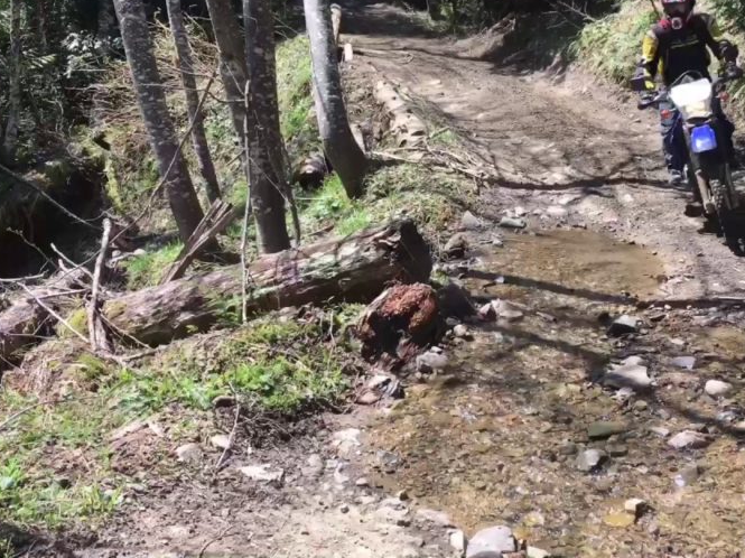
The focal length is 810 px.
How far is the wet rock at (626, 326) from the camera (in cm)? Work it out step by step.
Edges: (607, 328), (641, 323)
True size ≈ 22.3 cm
Size in the image = √((641 - 607)² + (328 - 323)²) = 34 px
Depth = focal length × true size / size in the image = 810 × 22.3 / 34 = 531.3 cm
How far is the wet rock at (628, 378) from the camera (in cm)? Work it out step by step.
Edges: (605, 379), (652, 379)
True size ≈ 28.0 cm
Size in the image = 652 - 605 = 47 px
Depth = focal length × true size / size in the image = 810 × 28.0 / 47 = 482.6 cm
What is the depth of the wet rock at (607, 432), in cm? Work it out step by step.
Edges: (586, 432), (628, 428)
True size ≈ 22.0 cm
Size in the image = √((628 - 586)² + (432 - 428)²) = 42 px
Depth = focal length × true size / size in the image = 810 × 22.0 / 42 = 424.3 cm
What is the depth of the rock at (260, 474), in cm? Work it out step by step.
Edges: (238, 471), (283, 472)
True size ≈ 22.7 cm
Size in the image = √((283 - 238)² + (472 - 471)²) = 45 px
Depth = focal length × true size / size in the image = 810 × 22.7 / 45 = 408.6 cm
